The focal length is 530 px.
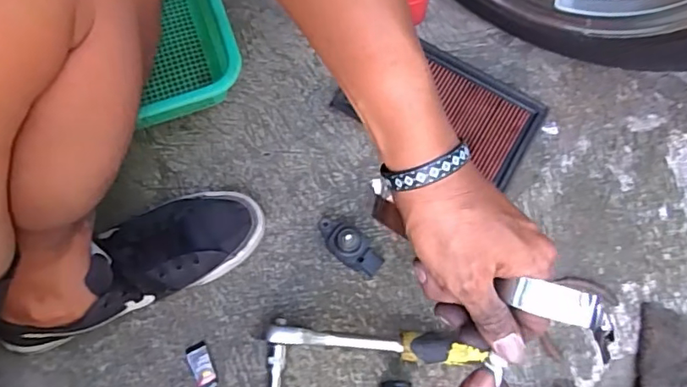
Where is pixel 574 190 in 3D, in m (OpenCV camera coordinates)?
(0.280, -0.004, 0.629)

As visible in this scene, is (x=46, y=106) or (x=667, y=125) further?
(x=667, y=125)

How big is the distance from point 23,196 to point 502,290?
281mm

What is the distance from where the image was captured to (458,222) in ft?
0.93

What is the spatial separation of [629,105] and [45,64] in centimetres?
65.4

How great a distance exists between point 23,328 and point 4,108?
0.34 m

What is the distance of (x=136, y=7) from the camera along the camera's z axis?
0.25 metres

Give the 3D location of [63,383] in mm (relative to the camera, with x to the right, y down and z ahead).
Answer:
(-279, 189, 551)

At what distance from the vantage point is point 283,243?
613mm

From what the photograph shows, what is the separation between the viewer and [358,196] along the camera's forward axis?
24.82 inches

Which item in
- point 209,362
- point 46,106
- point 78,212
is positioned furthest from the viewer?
point 209,362

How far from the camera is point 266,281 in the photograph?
598mm

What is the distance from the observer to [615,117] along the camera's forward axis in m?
0.66

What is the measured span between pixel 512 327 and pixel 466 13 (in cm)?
51.4

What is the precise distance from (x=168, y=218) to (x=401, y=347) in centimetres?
28.0

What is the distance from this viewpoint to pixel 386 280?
1.977 ft

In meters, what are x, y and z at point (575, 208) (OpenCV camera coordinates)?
(0.278, 0.018, 0.621)

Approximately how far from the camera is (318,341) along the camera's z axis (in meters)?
0.55

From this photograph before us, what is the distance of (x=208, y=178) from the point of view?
63.8 cm

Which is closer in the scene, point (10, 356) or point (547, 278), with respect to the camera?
point (547, 278)

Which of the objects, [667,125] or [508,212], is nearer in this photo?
[508,212]

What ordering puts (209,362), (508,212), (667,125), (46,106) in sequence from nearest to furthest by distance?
1. (46,106)
2. (508,212)
3. (209,362)
4. (667,125)
